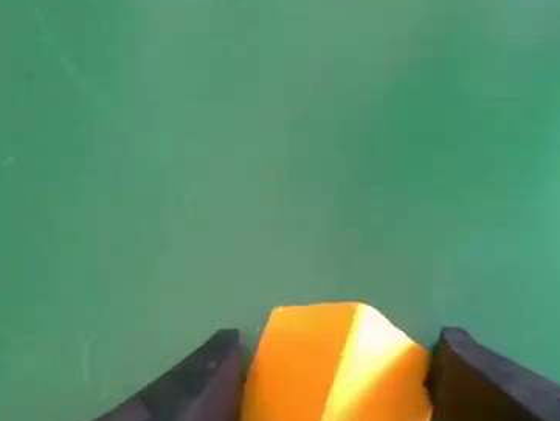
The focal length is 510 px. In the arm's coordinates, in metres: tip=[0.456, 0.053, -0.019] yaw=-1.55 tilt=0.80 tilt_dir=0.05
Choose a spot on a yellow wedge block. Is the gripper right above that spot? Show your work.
Yellow wedge block: at (338, 401)
Going straight down, the gripper lands at: (342, 350)
Offset right in the picture ≈ -0.002 m
Offset up in the picture ≈ -0.013 m
Picture right, in the arm's axes = (cos(yaw), sin(yaw)) = (cos(-1.55), sin(-1.55)) = (0.021, -1.000)
Picture up, in the arm's axes = (-sin(yaw), cos(yaw)) = (1.000, 0.021)
Move = offset right × picture right + offset up × picture up = -0.002 × (0.021, -1.000) + (-0.013) × (1.000, 0.021) = (-0.013, 0.002) m
Goal = tip + move = (0.456, 0.053) + (-0.013, 0.002) = (0.443, 0.055) m
Distance to move = √((-0.013)² + 0.002²) = 0.013 m
Lined up (within 0.02 m)? 0.013 < 0.02, so yes
